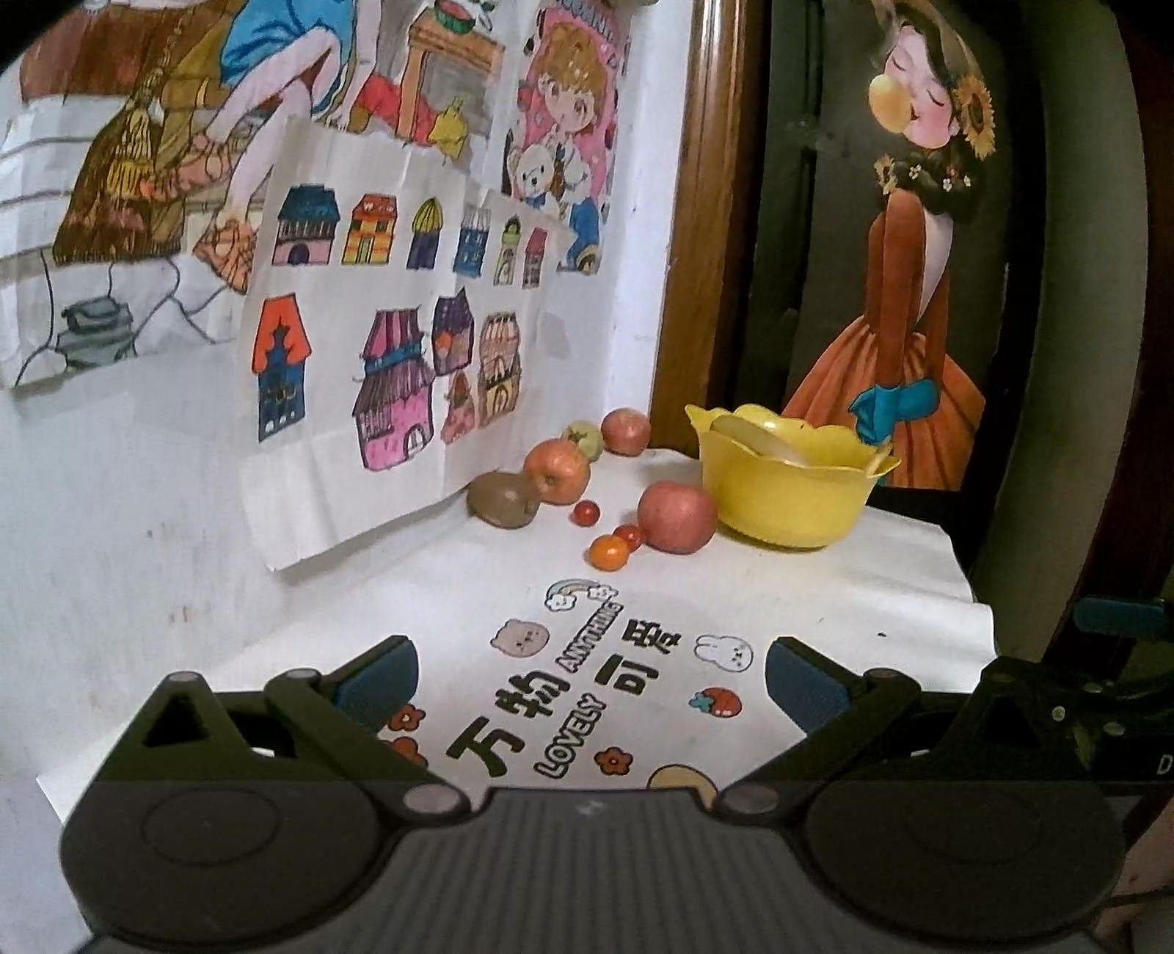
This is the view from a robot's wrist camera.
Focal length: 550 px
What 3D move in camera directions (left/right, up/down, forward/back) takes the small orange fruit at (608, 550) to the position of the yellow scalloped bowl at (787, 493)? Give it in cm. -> Right: 15.8 cm, up: 4.7 cm, forward: 2.4 cm.
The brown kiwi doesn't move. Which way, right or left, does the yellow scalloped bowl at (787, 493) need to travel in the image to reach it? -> Left.
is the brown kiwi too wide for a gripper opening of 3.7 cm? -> Yes.
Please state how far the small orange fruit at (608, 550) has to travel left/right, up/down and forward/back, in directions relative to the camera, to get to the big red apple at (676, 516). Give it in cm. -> Right: 5.8 cm, up: 2.6 cm, forward: 2.8 cm.
